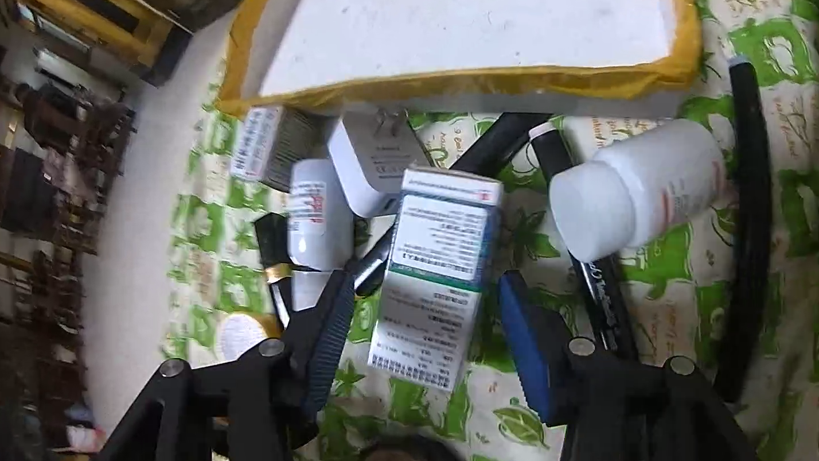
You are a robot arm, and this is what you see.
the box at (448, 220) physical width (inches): 1.3
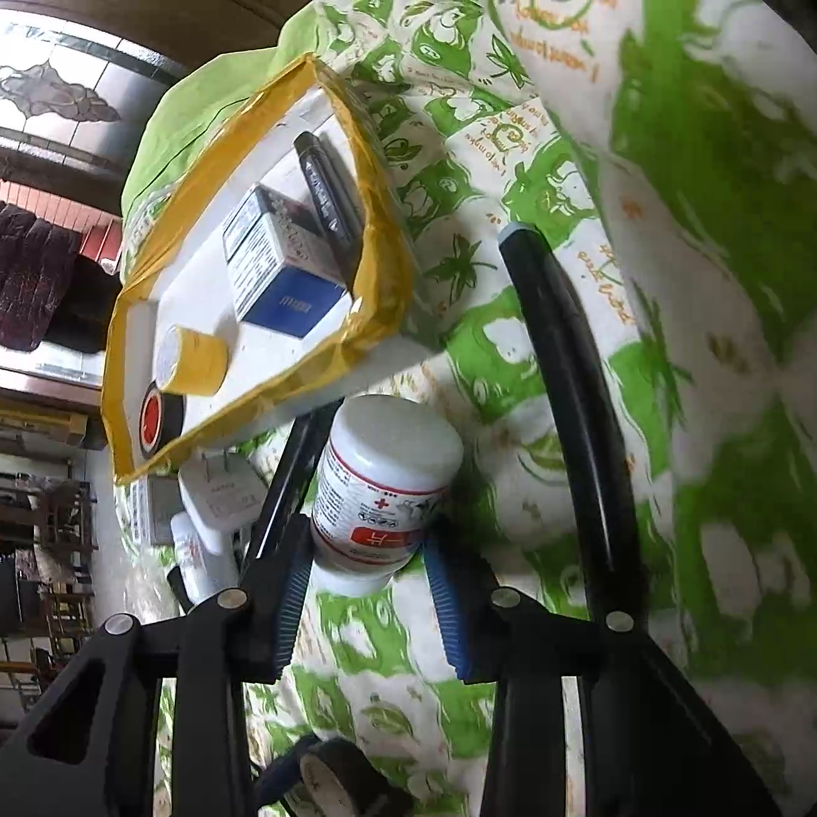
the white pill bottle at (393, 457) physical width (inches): 1.3
